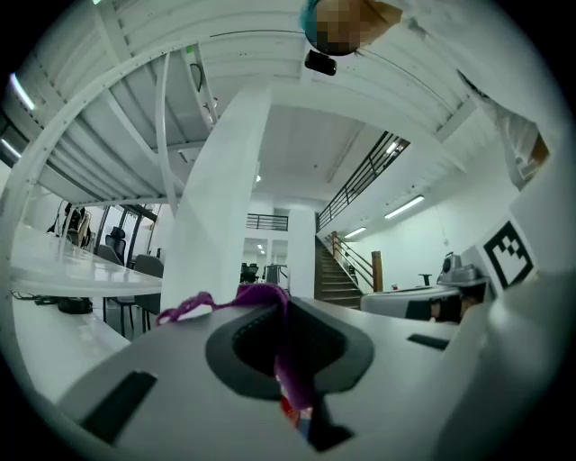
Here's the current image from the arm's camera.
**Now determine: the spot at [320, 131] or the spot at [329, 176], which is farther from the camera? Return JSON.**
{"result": "spot at [329, 176]"}

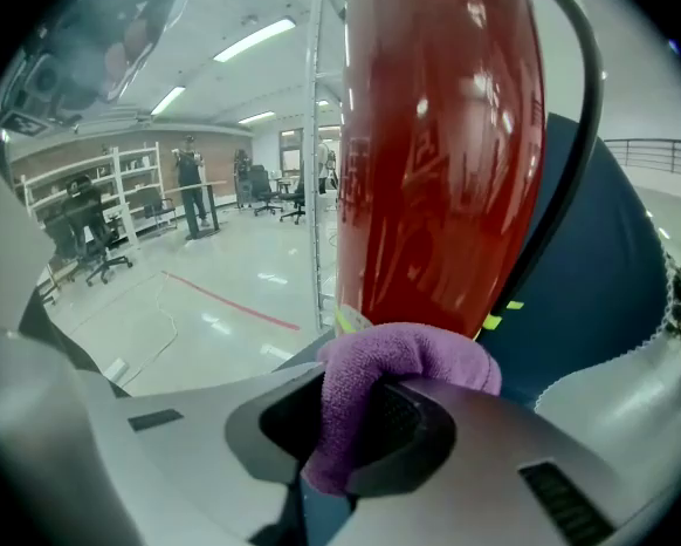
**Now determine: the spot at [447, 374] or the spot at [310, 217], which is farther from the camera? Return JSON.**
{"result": "spot at [310, 217]"}

